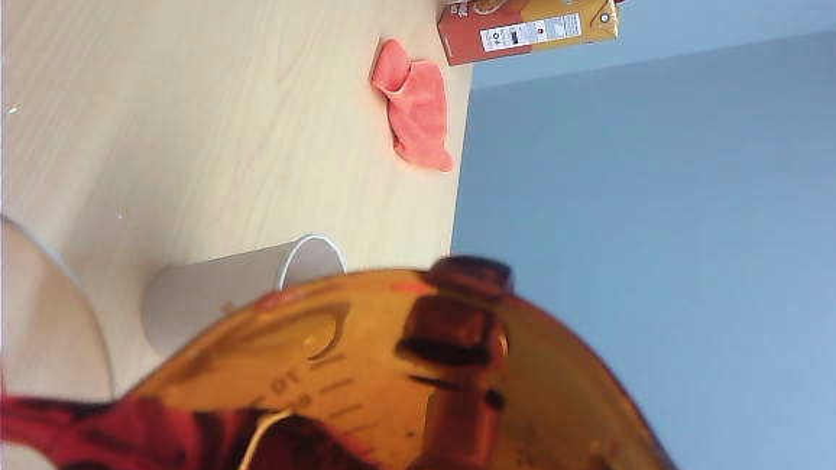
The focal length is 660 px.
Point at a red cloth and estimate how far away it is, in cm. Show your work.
Pixel: (412, 84)
Edges: (402, 48), (420, 163)
Size in pixels = √((420 - 402)² + (163 - 48)²) = 116 px
True size ≈ 12.9 cm
Distance from the camera = focal length · true size / size in pixels = 660 · 12.9 / 116 = 73.4 cm
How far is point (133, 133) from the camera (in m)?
0.368
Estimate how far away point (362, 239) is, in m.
0.615
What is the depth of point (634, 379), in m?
1.717
